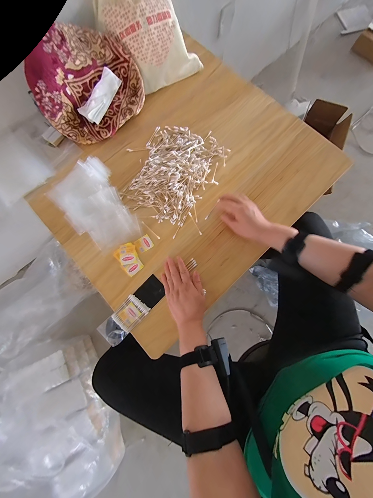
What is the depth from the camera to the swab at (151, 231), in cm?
50.1
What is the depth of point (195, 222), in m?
0.500
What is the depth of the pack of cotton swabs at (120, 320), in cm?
45.6
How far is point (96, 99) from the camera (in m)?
0.509
